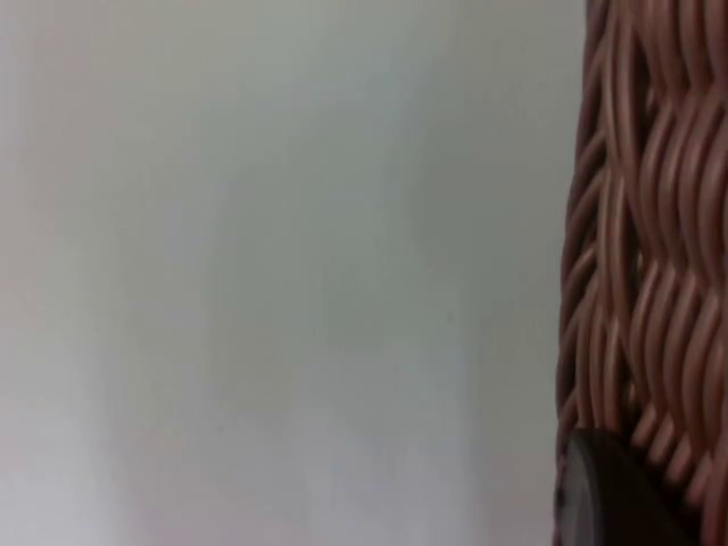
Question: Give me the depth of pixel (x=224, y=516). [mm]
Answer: 214 mm

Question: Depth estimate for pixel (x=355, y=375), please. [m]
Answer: 0.235 m

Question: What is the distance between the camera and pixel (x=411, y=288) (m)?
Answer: 0.245 m

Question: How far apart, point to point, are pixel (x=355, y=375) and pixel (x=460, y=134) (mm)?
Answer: 96 mm

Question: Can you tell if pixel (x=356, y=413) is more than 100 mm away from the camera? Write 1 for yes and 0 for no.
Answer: 1

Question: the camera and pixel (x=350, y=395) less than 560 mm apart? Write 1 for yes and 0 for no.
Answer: 1

